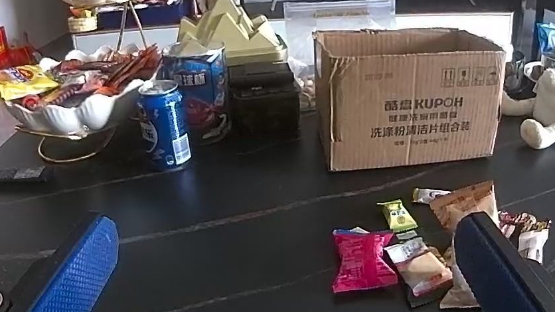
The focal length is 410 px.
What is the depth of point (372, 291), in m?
0.327
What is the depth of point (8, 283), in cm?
31.8
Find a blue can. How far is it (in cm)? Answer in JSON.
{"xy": [163, 122], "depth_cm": 50.1}
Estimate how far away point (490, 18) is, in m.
1.604
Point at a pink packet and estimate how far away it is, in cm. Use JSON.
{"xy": [362, 269], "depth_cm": 32.8}
